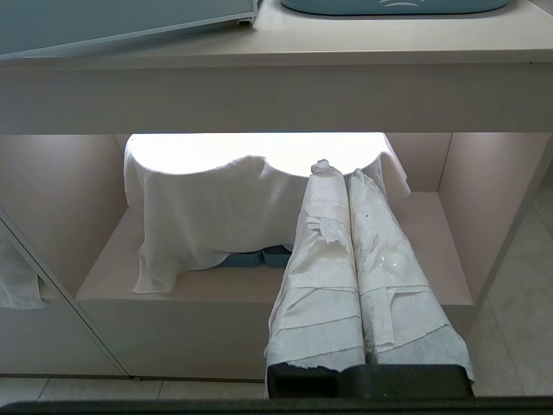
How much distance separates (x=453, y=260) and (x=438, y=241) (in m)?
0.06

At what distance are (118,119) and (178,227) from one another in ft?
1.00

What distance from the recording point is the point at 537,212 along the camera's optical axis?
1364 mm

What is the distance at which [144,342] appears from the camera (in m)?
0.93

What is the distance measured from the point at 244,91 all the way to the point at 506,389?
1034 millimetres

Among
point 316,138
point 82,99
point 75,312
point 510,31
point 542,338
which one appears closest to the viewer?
point 510,31

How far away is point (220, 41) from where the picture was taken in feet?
1.50

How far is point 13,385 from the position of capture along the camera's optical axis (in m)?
1.13

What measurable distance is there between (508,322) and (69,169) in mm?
1248

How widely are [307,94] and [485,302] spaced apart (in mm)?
1032

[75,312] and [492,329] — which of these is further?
[492,329]

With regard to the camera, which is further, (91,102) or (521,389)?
(521,389)

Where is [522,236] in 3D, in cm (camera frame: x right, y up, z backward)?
(90.9, -10.7, -129.4)

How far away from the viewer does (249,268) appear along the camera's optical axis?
0.83 meters

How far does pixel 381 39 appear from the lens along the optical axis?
428mm

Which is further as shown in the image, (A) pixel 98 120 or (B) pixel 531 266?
(B) pixel 531 266

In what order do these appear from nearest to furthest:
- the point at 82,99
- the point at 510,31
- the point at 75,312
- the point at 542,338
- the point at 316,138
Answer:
the point at 510,31 → the point at 82,99 → the point at 316,138 → the point at 75,312 → the point at 542,338

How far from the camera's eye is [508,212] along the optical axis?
56.3 cm

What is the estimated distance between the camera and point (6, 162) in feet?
2.18

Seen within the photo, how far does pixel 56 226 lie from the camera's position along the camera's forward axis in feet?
2.55

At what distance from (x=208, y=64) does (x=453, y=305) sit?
2.056ft

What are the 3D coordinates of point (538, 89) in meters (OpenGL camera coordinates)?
(0.310, 0.140, -0.412)

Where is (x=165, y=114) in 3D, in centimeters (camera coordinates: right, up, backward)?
(-14.0, 11.8, -49.2)
